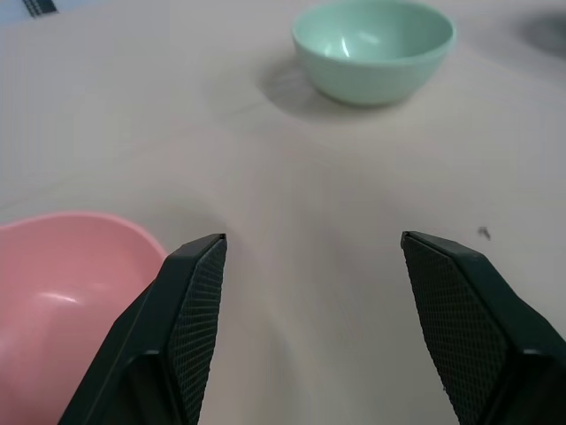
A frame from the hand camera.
| the pink bowl located at (66,305) distance from lens | 0.190 metres |
| estimated 3D distance, the green bowl located at (374,48) to the spot at pixel (9,322) | 0.355 metres |
| the green bowl located at (374,48) distance from viewpoint | 0.337 metres |
| the spot at pixel (360,119) depth estimate | 0.292 metres |
| farther from camera (the spot at pixel (432,29) vs the spot at pixel (487,281)) | the spot at pixel (432,29) |
| the spot at pixel (227,137) camera range | 0.290 metres |
| distant one of the spot at pixel (370,27), the spot at pixel (209,198) | the spot at pixel (370,27) |
